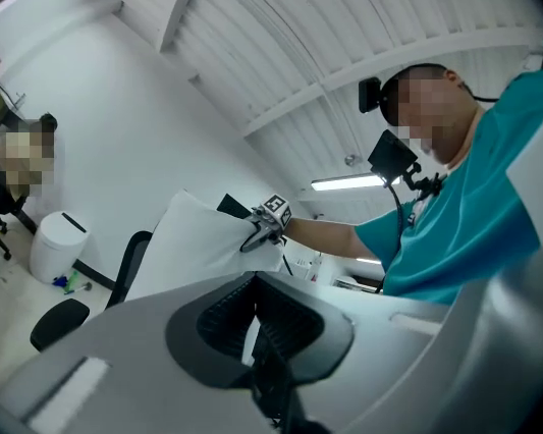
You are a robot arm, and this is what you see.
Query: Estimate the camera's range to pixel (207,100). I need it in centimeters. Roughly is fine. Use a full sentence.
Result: Pixel (207,100) appears at a camera distance of 170 cm.
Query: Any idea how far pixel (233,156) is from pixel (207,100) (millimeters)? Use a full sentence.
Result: Going straight from pixel (233,156) to pixel (207,100) covers 922 mm.
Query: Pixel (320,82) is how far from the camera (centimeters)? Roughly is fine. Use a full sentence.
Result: The estimated depth of pixel (320,82) from the camera is 110 cm.
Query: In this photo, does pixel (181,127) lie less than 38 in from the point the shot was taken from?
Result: no
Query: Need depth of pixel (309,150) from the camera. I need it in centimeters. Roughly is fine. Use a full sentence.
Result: The estimated depth of pixel (309,150) from the camera is 210 cm.
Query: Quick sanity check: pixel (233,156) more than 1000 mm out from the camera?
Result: yes
